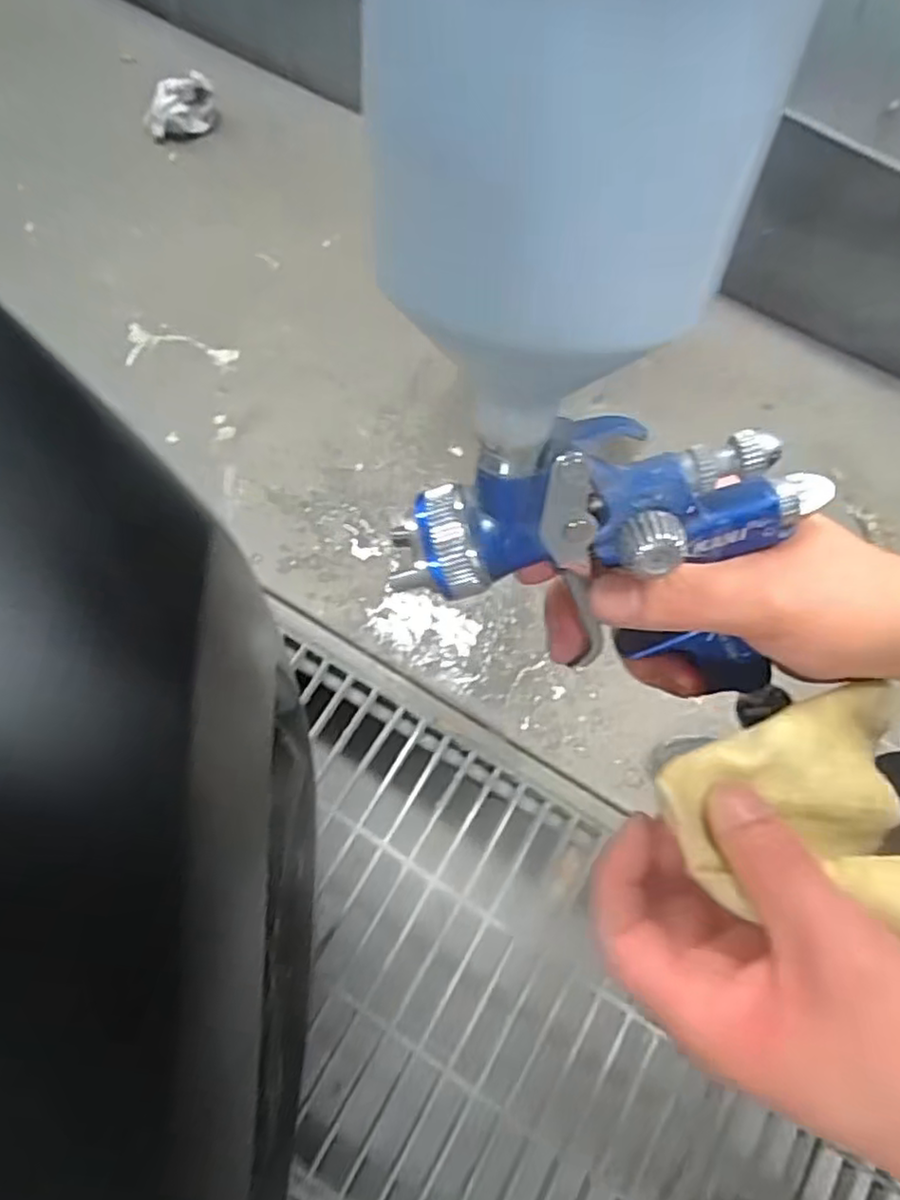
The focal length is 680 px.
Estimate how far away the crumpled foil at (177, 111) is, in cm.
135.4
